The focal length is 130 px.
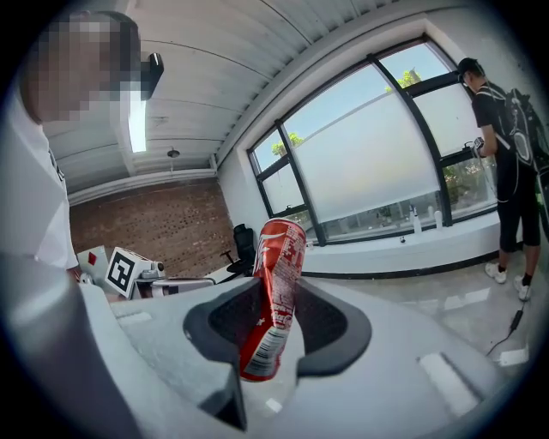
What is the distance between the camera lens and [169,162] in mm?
2065

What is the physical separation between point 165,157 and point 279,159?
2135mm

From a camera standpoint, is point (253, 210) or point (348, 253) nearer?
point (348, 253)

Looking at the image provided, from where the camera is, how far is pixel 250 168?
7.884 ft

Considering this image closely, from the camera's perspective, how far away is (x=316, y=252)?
1683 mm

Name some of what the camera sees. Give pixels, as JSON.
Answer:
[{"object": "can", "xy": [277, 282]}]

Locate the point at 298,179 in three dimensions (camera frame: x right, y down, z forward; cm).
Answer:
(28.7, -51.3, 184.5)

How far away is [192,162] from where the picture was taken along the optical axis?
8.114 ft

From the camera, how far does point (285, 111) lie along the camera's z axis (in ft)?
5.398

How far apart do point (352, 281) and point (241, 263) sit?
1760 millimetres

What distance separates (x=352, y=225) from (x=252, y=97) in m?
2.253

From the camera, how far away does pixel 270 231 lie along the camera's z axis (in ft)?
0.414

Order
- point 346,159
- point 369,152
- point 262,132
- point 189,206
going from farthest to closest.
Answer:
1. point 189,206
2. point 262,132
3. point 346,159
4. point 369,152

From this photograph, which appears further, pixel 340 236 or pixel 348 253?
pixel 340 236

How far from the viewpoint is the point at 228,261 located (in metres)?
2.716

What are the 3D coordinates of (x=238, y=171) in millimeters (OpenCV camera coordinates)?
(-749, -837, 2357)

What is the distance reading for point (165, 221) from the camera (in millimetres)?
2038

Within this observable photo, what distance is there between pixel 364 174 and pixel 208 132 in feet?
7.959
